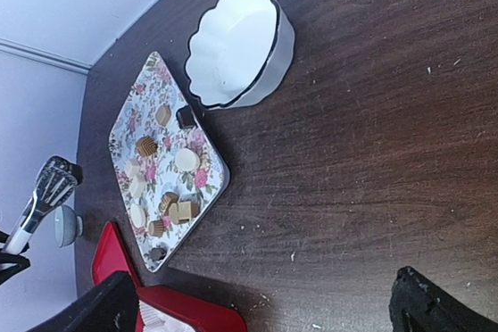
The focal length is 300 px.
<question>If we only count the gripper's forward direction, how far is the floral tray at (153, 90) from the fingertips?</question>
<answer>39.5 cm</answer>
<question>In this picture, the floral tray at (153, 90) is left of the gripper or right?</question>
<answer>Left</answer>
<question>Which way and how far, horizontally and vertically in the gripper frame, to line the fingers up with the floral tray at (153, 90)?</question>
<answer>Left: 17.4 cm, down: 4.4 cm</answer>
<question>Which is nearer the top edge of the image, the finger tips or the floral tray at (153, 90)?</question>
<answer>The floral tray at (153, 90)</answer>
